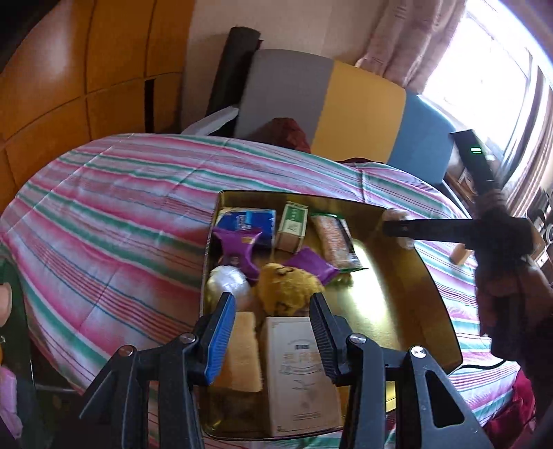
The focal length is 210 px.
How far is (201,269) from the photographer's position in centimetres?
24.8

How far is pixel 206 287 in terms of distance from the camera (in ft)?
0.600

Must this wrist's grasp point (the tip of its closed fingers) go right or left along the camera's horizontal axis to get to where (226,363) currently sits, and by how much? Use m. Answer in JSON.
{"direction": "left", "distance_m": 0.030}

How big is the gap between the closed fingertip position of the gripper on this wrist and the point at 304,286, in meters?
0.052

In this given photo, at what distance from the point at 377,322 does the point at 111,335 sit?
0.315 meters

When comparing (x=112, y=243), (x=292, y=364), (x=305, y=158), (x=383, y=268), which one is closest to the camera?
(x=292, y=364)

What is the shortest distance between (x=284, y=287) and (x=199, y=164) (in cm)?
35.5

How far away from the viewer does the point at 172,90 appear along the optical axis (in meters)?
0.927

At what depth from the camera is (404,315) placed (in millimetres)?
243

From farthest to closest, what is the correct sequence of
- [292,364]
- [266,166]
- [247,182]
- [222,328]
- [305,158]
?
1. [305,158]
2. [266,166]
3. [247,182]
4. [292,364]
5. [222,328]

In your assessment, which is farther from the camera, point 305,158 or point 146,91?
point 146,91

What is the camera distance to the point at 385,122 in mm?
787

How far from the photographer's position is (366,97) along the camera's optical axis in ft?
2.447

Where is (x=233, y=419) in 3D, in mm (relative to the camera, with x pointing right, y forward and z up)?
(-34, 139, -160)

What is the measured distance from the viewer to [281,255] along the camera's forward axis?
27.9 cm

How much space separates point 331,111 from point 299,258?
2.907 feet

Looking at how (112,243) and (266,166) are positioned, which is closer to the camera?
(112,243)

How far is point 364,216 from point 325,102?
762 mm

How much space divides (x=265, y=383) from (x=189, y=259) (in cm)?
18.0

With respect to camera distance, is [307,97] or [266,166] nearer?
[266,166]

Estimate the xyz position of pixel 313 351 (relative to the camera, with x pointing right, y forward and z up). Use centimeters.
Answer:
(3.3, 14.8, -8.6)

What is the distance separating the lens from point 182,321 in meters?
0.198

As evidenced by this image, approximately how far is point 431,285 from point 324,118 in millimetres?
881

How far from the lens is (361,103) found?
0.767m

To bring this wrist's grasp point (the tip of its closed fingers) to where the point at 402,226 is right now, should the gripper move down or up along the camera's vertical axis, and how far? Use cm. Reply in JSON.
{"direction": "up", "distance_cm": 5.1}

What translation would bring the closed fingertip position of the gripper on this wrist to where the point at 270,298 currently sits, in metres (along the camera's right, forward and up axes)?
(-0.001, 0.041, -0.013)

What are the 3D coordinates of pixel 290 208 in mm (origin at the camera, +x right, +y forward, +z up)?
(26, 293, 45)
